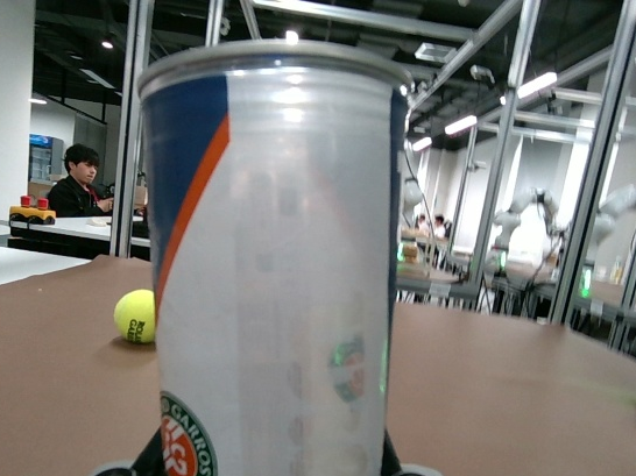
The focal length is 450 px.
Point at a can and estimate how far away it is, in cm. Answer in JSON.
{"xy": [274, 136], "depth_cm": 9.3}
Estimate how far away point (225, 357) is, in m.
0.103
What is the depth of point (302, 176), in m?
0.095
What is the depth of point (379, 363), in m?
0.112
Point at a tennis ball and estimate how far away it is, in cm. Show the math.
Pixel: (134, 308)
Edges: (134, 291), (134, 342)
Apparent size = 342 − 291 = 51 px
True size ≈ 6.5 cm
Depth = focal length × true size / apparent size = 450 × 6.5 / 51 = 57.4 cm
